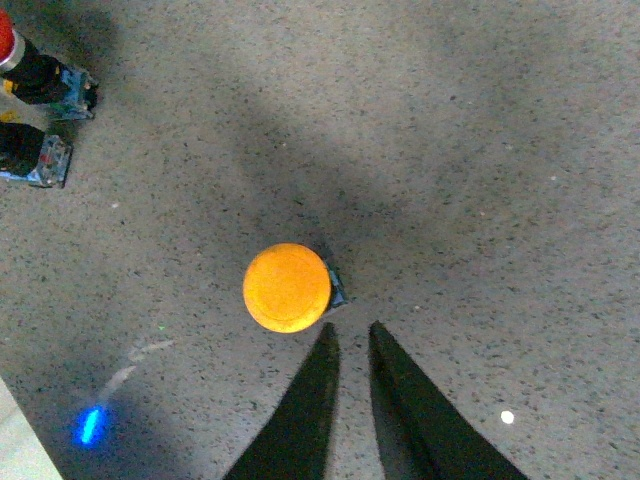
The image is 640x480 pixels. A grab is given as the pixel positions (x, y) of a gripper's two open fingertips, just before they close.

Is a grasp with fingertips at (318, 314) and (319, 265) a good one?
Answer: No

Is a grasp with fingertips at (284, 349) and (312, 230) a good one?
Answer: Yes

